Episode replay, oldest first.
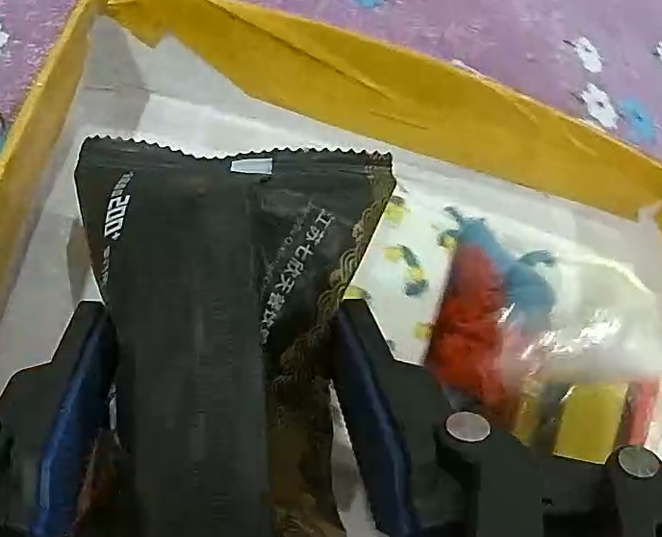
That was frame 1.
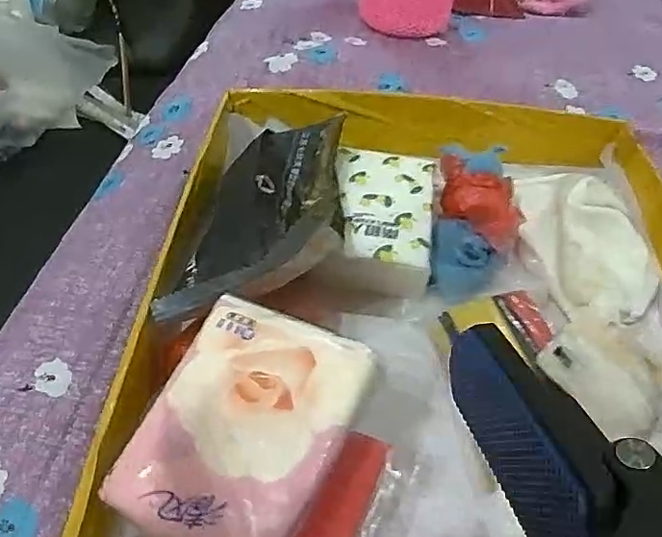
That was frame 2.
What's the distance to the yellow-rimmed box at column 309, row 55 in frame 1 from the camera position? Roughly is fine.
6 in

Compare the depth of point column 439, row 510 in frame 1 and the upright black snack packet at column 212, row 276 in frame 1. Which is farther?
the upright black snack packet at column 212, row 276 in frame 1

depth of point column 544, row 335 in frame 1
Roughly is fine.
6 in

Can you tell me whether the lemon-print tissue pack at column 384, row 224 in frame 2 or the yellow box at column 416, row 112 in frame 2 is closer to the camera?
the lemon-print tissue pack

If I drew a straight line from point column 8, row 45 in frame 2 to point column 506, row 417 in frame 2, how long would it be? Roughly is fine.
37 in

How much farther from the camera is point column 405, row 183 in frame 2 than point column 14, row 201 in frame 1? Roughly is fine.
6 in

